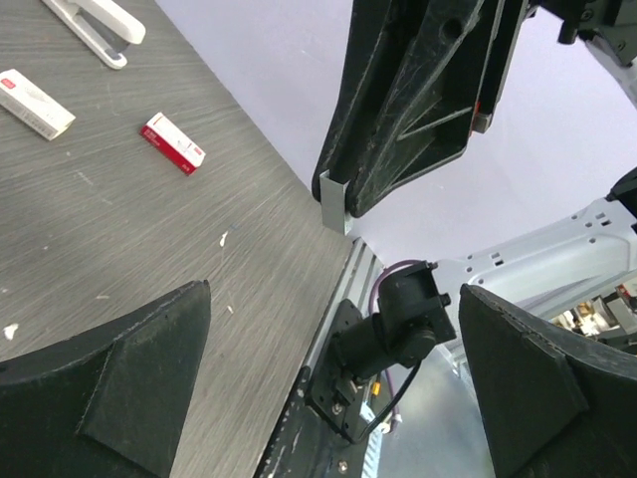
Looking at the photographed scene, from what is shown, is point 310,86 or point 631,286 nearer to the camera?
point 310,86

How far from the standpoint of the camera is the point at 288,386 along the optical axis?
1.378 ft

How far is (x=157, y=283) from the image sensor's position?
1.211 ft

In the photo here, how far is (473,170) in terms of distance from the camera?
0.70 meters

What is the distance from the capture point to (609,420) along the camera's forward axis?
64 mm

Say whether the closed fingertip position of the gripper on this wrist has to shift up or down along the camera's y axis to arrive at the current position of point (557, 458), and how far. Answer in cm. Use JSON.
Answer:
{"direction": "down", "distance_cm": 2.4}

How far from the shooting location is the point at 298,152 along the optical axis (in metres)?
0.74

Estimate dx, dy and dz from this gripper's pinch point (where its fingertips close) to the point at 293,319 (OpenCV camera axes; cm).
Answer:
(-3.4, 7.2, 34.1)

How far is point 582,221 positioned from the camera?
40.5cm

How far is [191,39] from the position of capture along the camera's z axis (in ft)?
2.33

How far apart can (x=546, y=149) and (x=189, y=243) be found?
553 millimetres

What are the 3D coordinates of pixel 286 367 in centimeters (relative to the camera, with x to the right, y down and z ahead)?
(-3.2, 12.9, 43.3)

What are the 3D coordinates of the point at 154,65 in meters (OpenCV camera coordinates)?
(-0.211, -0.225, 0.567)

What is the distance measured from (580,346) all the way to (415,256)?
2.332 feet

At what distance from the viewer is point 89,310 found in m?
0.31

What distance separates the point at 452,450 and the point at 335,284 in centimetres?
29.4

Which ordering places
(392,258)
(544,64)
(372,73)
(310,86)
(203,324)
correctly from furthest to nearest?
(392,258)
(310,86)
(544,64)
(372,73)
(203,324)

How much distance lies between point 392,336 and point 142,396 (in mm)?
368

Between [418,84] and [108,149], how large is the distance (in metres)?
0.34

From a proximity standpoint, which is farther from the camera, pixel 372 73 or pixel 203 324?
pixel 372 73

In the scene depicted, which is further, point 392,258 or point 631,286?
point 631,286

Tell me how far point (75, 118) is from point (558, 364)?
41.4 cm

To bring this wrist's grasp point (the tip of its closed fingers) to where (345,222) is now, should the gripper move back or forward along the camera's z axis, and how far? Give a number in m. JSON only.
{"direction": "forward", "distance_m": 0.033}

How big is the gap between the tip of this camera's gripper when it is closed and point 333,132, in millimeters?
69

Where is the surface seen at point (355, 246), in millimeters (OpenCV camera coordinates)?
(67, 13, 753)

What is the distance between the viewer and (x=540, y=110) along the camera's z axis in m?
0.63

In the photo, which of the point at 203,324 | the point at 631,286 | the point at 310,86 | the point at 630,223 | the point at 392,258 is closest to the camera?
the point at 203,324
